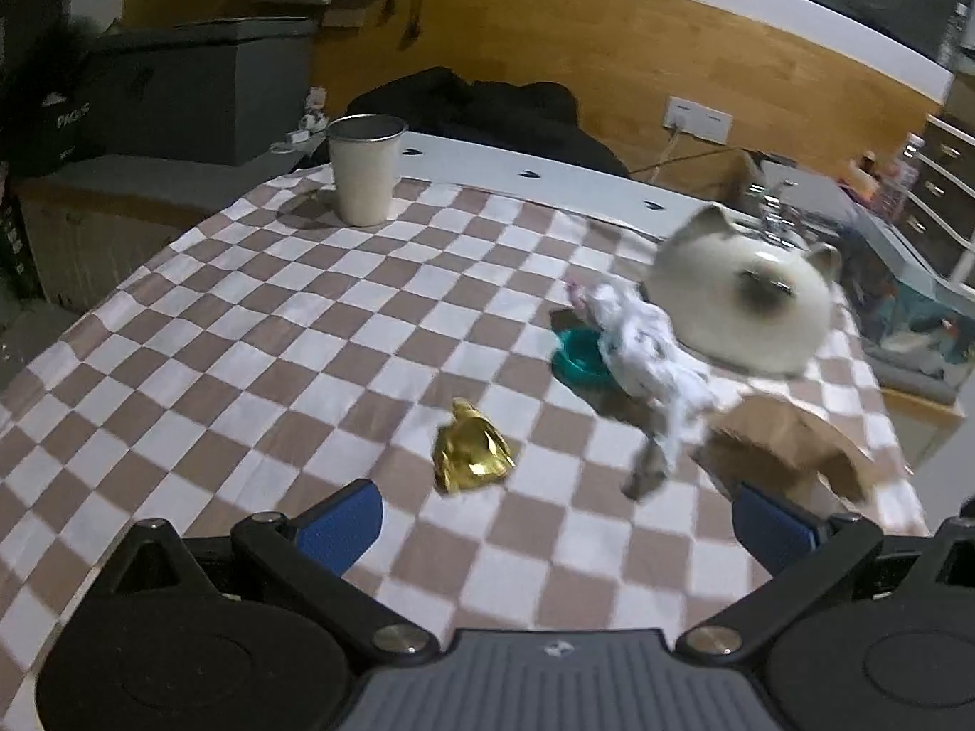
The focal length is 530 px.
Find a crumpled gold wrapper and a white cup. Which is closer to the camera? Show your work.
Crumpled gold wrapper: pixel (471, 449), depth ≈ 30.3 cm
White cup: pixel (363, 170), depth ≈ 47.4 cm
Depths: 30.3 < 47.4
Answer: crumpled gold wrapper
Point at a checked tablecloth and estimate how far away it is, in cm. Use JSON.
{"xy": [203, 340], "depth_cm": 34.1}
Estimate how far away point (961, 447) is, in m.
0.91
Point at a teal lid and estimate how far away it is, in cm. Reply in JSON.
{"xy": [578, 358], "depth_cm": 40.2}
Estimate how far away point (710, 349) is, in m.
0.44
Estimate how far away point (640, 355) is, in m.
0.36
